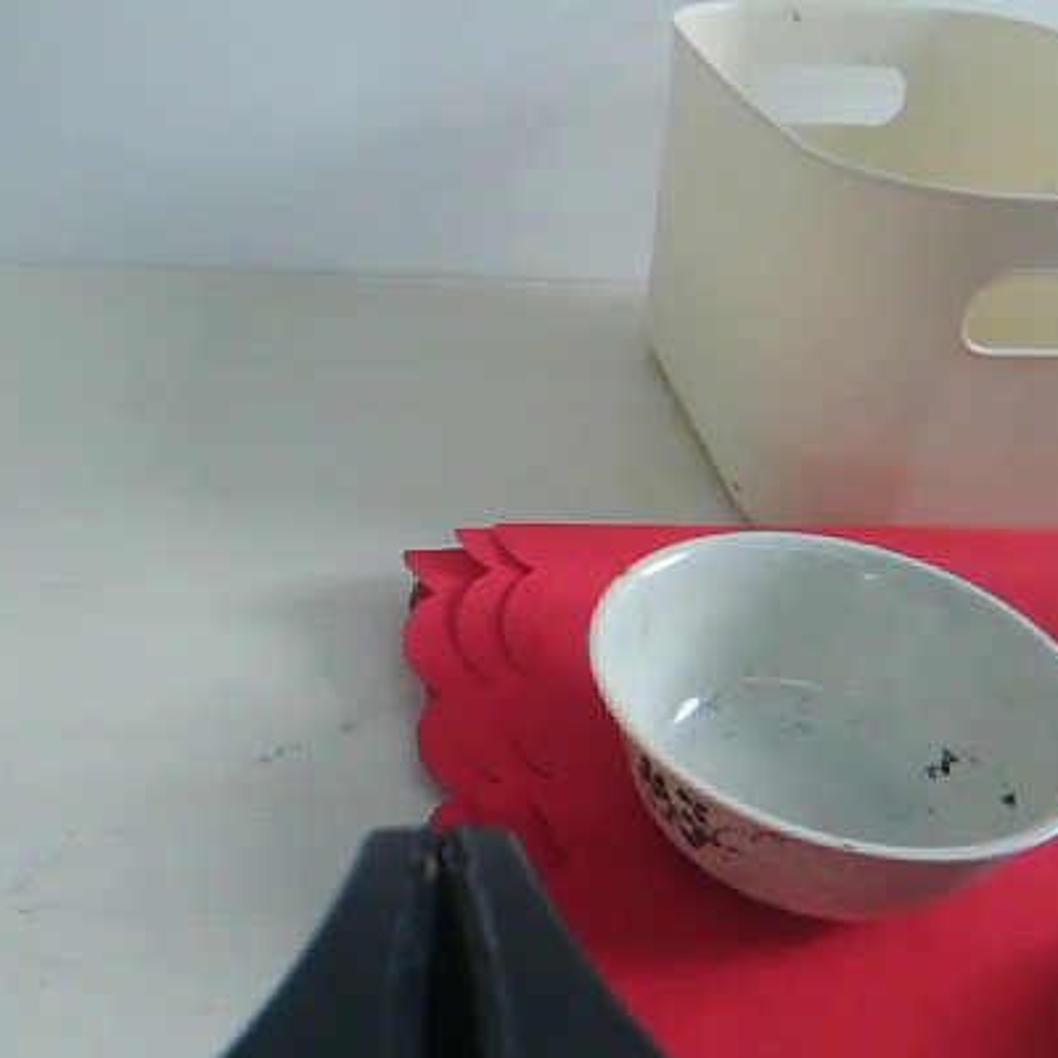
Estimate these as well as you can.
Planning a pinch grasp on the bowl: how wide is it? Tell me briefly.
The bowl: about 112mm.

Work out how far the bowl is from the camera's viewpoint. Tell me briefly.
Close to 371mm.

